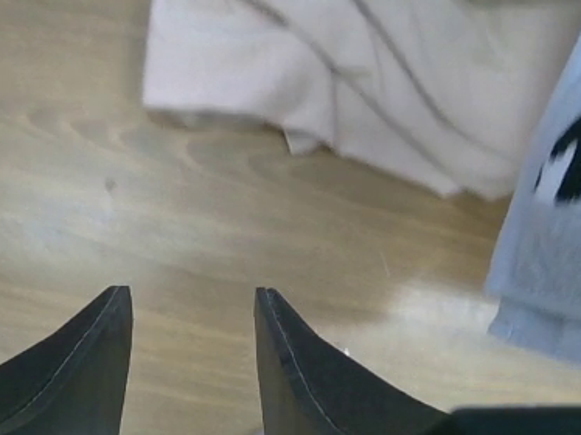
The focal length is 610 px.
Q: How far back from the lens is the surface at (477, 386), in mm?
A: Roughly 345 millimeters from the viewpoint.
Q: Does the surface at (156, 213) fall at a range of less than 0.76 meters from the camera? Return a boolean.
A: True
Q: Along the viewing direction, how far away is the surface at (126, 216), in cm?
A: The camera is 32 centimeters from the surface at (126, 216).
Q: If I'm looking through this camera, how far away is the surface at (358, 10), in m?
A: Estimated at 0.32 meters.
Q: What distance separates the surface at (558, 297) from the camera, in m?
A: Around 0.23 meters.
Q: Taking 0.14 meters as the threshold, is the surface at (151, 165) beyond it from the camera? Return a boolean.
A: True
